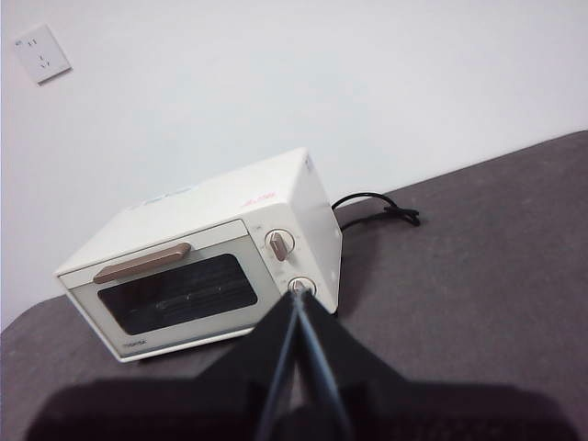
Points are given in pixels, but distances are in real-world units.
**Question:** Please give distance of the spot at pixel (263,21) from the spot at pixel (266,209).
**Answer:** 0.455 m.

**Question:** From the camera, how far is the spot at pixel (475,276)?
**Answer:** 0.560 m.

**Question:** how much further is the spot at pixel (266,209) than the spot at pixel (325,338) from the cam
**Answer:** 0.397 m.

**Question:** Between the spot at pixel (550,202) and the spot at pixel (190,264), which is further from where the shot was taken?
**Answer:** The spot at pixel (550,202).

**Question:** Please identify which of the spot at pixel (575,231) and the spot at pixel (263,21) is nearest the camera.
**Answer:** The spot at pixel (575,231).

**Question:** distance the spot at pixel (190,264) and the spot at pixel (550,202)
**Answer:** 0.543 m.

